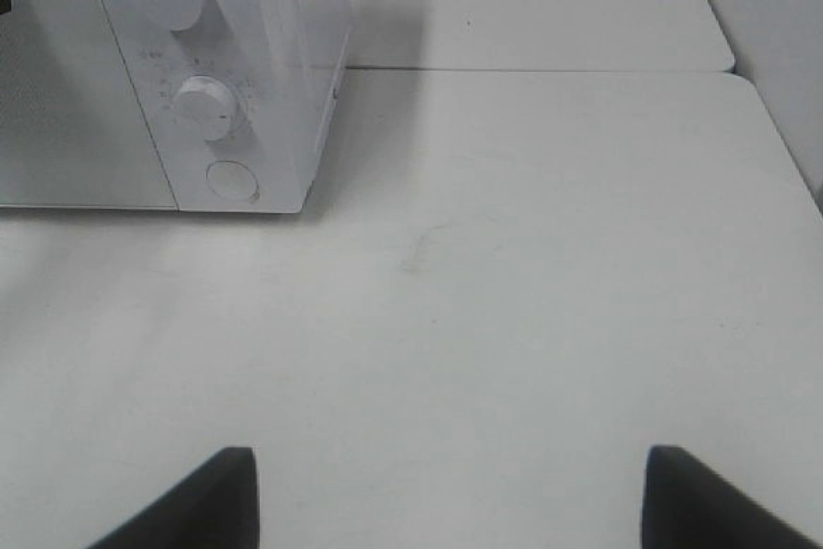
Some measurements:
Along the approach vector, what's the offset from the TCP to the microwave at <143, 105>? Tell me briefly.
To be level with the microwave at <143, 105>, the gripper must still advance 385 mm.
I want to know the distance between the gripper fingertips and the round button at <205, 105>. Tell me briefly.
The Euclidean distance from the gripper fingertips to the round button at <205, 105> is 393 mm.
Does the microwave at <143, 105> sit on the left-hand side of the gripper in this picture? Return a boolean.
True
